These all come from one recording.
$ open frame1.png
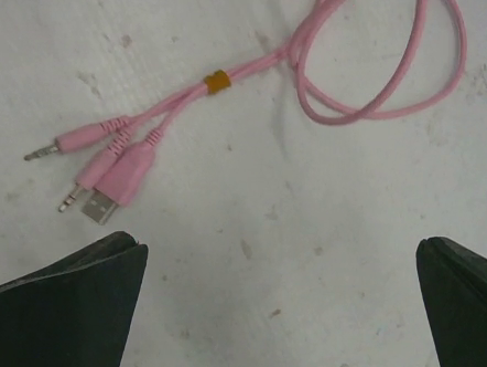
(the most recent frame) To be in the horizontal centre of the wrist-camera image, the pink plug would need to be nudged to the right.
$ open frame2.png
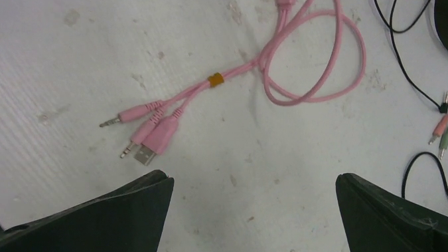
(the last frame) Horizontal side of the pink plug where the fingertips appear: right
